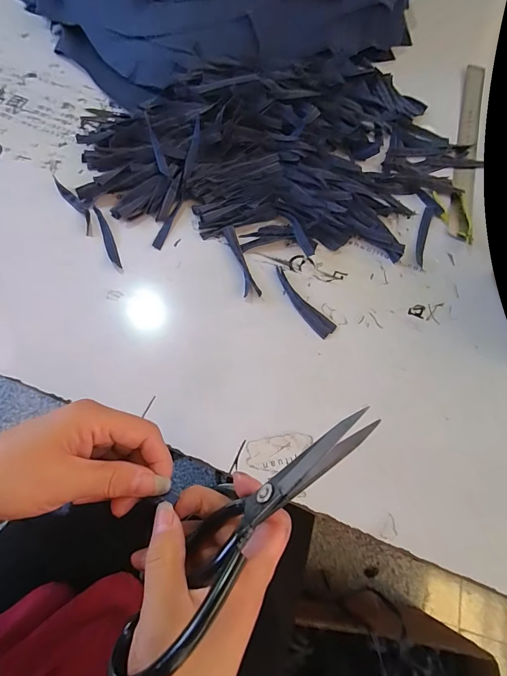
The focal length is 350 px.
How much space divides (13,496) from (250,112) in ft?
1.414

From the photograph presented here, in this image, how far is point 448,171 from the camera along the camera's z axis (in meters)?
0.437

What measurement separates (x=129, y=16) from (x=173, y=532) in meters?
0.595

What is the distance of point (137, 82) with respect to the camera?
47.4 cm

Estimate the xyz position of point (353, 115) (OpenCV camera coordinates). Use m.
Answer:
(0.130, -0.289, 0.457)

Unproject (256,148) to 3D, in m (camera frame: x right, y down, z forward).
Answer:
(0.003, -0.225, 0.418)

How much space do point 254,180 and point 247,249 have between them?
8.7 cm

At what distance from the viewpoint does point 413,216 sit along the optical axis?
1.349ft

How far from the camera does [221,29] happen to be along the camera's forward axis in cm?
45.3

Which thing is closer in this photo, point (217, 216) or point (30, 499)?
point (30, 499)

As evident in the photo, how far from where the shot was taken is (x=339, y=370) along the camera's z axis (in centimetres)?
33.7

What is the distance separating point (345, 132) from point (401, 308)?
0.243 metres

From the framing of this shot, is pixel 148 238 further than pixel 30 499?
Yes

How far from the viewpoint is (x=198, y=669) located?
0.172 meters

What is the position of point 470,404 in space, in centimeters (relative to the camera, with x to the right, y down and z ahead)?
(20.3, 6.2, 32.8)

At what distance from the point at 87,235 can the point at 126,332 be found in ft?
0.411

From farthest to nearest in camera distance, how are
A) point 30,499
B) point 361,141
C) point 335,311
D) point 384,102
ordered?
point 384,102
point 361,141
point 335,311
point 30,499

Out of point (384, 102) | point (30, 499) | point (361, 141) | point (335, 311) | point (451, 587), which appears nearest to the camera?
point (30, 499)

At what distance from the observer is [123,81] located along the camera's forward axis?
18.77 inches

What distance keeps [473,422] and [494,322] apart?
11.0 centimetres

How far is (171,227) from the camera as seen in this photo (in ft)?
1.269

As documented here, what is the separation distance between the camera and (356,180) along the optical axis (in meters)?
0.419

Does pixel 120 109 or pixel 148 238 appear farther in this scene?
pixel 120 109
